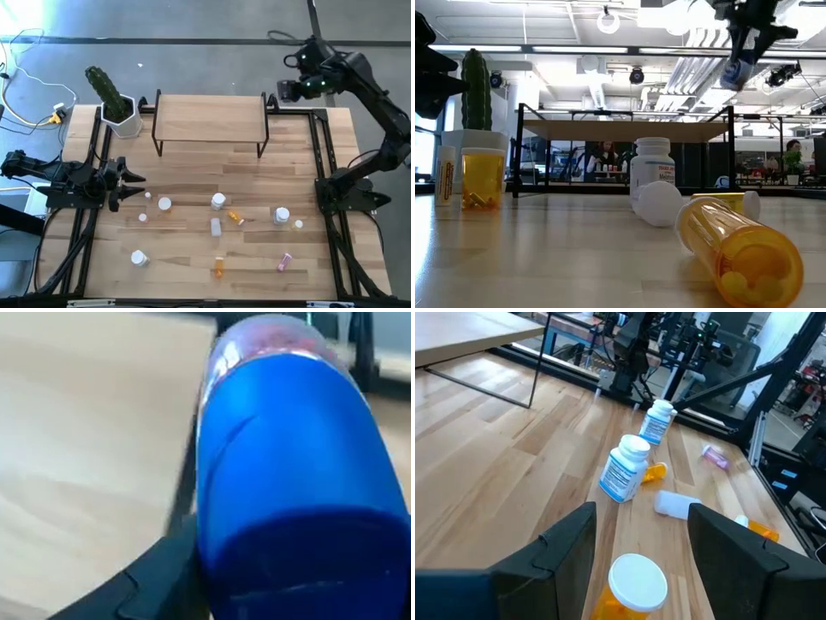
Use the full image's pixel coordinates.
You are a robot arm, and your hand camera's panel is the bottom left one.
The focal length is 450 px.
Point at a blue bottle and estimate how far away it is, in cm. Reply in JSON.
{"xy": [299, 523], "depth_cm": 7.6}
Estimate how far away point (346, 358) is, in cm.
41.9
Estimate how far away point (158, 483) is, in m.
0.277
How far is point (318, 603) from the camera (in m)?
0.084
